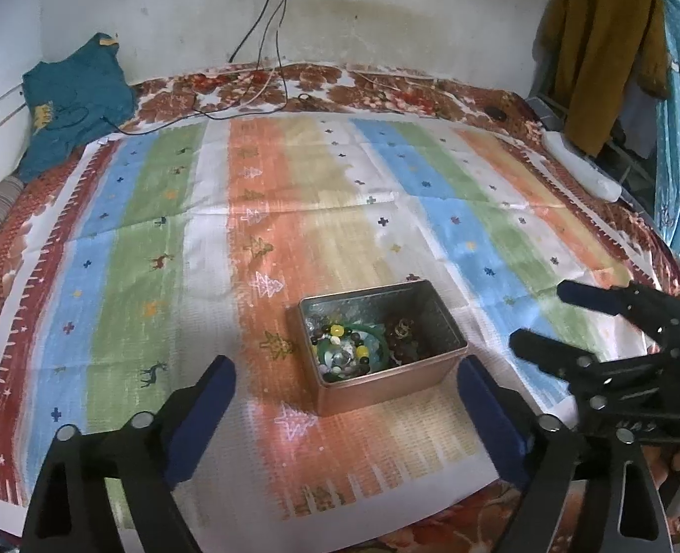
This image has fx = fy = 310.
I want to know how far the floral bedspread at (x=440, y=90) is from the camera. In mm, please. 970 millimetres, roughly.
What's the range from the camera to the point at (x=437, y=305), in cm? 30.0 centimetres or so.
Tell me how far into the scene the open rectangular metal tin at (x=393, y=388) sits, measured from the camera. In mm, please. Close to 260 millimetres.
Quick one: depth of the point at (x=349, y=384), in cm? 22.6 centimetres, roughly.
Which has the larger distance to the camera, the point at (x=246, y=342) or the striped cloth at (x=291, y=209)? The striped cloth at (x=291, y=209) is further.
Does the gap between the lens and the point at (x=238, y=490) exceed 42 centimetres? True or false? false
